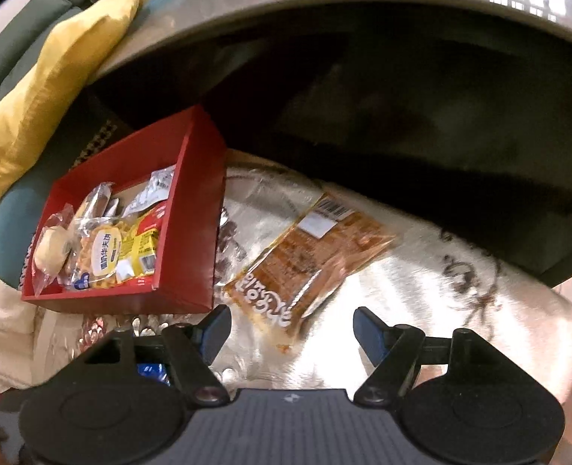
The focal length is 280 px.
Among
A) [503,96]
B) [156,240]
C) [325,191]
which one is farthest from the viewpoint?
[325,191]

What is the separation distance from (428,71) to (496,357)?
0.122 m

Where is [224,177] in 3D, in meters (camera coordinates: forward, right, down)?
(0.287, -0.065, -0.059)

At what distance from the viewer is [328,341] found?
0.592 feet

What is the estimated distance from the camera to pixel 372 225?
0.636ft

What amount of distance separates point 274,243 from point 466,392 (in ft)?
0.616

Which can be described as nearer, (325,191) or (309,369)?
(309,369)

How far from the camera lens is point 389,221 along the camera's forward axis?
20.7 centimetres

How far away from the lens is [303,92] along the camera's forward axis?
169mm

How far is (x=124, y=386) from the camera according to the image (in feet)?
0.172

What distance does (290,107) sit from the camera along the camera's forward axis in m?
0.193

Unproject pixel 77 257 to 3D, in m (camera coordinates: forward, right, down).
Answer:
(0.252, -0.238, 0.025)

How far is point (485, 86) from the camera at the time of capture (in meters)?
0.089

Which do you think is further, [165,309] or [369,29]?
[165,309]

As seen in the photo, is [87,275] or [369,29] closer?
[369,29]

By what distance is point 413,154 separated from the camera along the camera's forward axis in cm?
16.6

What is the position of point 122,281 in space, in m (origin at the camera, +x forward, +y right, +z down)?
(0.213, -0.145, 0.042)

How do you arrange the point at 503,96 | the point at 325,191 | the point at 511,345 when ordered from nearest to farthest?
the point at 503,96, the point at 511,345, the point at 325,191

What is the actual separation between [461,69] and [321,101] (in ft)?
0.320

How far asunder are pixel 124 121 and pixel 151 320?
32.9 centimetres

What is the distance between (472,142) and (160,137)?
293mm

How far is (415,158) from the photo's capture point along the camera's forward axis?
0.168 m

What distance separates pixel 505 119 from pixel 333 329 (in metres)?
0.168
